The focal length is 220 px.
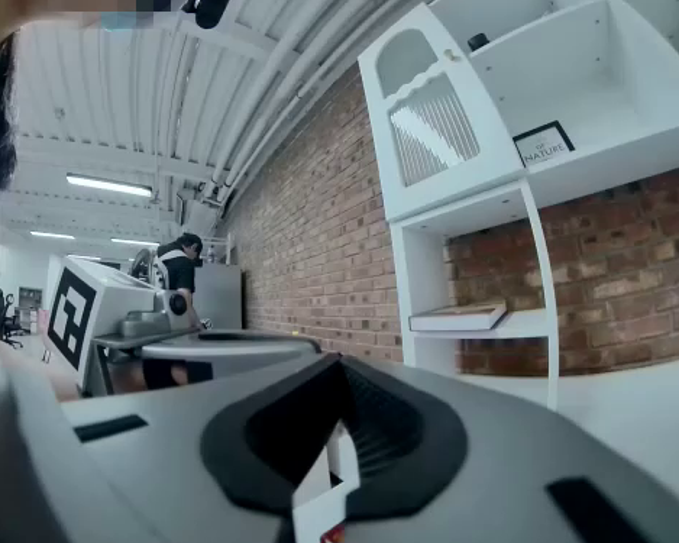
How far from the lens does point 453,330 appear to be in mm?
372

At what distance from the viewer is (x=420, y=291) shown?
489 millimetres

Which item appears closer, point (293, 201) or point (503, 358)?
point (503, 358)

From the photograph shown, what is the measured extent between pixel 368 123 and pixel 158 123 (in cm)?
218.3

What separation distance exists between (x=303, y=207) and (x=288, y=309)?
711mm

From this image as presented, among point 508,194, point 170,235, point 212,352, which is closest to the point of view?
point 212,352

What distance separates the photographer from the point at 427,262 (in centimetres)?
53.1

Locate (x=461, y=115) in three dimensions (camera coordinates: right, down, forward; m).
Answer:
(0.246, -0.312, 0.340)

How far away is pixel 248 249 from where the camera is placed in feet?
7.362

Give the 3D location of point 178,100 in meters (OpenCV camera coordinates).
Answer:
(-1.531, -1.548, 1.419)

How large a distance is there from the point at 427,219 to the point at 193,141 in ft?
9.287

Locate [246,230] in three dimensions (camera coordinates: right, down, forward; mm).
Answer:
(-1039, -440, 2321)

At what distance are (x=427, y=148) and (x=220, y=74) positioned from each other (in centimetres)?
201.9

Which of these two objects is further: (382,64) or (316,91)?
(316,91)

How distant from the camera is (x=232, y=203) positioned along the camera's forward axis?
9.804ft

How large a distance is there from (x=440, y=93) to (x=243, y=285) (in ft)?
7.935

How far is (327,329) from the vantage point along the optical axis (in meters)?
1.186

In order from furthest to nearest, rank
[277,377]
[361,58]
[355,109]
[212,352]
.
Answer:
[355,109] > [361,58] > [212,352] > [277,377]

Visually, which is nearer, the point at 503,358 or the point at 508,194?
the point at 508,194

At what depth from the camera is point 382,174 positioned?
49.8cm

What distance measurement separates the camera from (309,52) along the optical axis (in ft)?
3.078

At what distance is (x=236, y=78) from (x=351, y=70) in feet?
3.430

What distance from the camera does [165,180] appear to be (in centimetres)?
255.9
